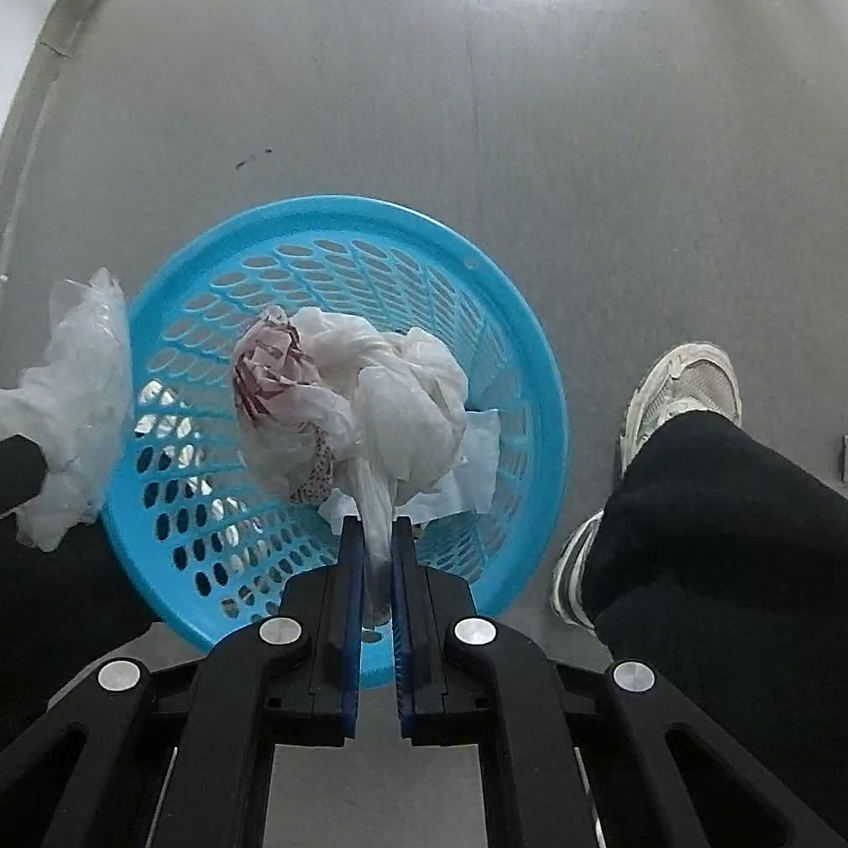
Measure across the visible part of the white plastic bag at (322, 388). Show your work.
Physical size ≈ 5.8 cm
Edge pixels: (250, 328), (436, 484)
Size in the image = √((436 - 250)² + (484 - 328)²) = 243 px
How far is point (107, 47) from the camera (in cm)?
63.5
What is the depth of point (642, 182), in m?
0.441
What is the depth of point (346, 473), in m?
0.112
